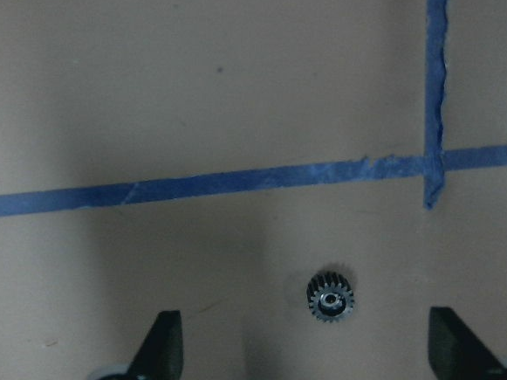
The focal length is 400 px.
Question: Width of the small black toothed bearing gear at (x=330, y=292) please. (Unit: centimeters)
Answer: approx. 2.1 cm

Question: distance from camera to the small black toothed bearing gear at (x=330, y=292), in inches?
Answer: approx. 7.6 in

